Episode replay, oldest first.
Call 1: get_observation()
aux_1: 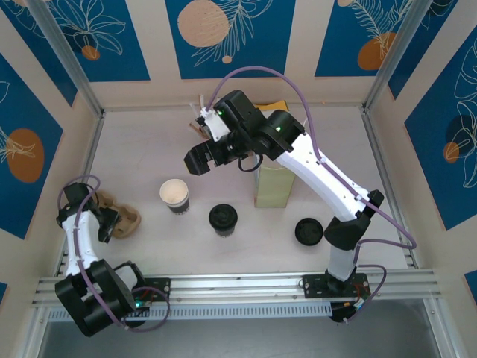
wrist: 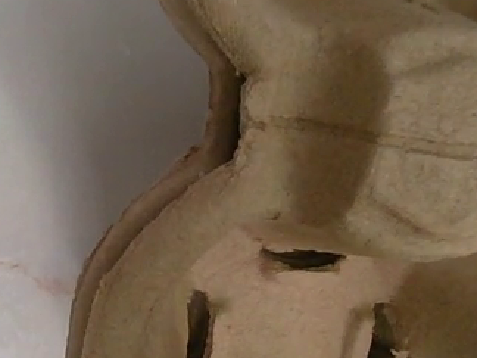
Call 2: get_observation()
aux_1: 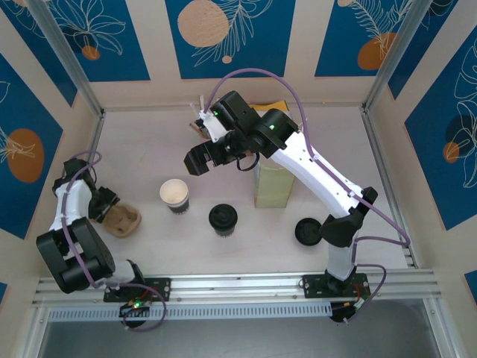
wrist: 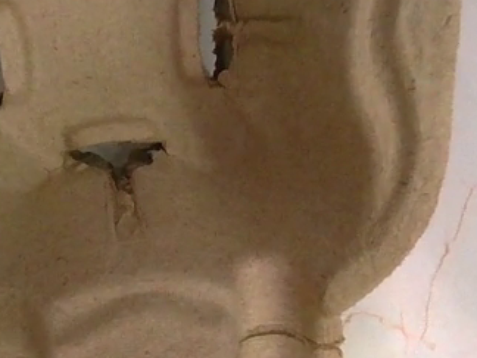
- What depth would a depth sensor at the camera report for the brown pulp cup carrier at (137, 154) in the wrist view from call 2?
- I'd estimate 129mm.
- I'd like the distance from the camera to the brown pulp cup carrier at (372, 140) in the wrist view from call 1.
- 90mm from the camera.
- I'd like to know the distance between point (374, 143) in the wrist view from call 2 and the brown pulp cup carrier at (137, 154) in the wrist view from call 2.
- Looks like 55mm.
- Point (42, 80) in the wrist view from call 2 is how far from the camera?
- 116mm.
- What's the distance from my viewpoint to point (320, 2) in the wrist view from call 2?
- Approximately 97mm.
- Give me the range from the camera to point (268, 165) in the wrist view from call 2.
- Depth: 117mm.
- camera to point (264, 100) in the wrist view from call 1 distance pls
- Roughly 85mm.
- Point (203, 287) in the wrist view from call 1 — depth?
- 128mm, roughly.
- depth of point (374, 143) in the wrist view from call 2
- Its depth is about 96mm.
